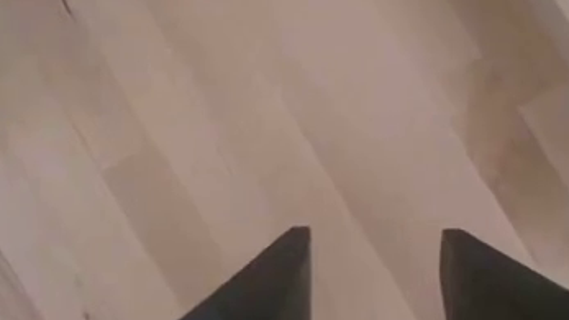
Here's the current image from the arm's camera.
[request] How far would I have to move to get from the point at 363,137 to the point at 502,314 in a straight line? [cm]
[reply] approximately 31.0 centimetres
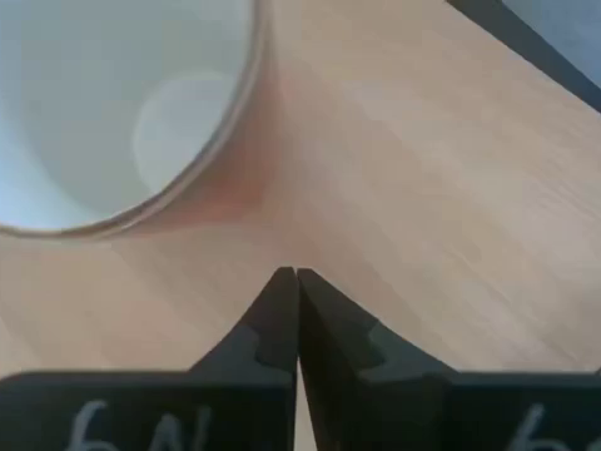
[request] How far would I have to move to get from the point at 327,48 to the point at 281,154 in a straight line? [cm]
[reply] approximately 5.5 centimetres
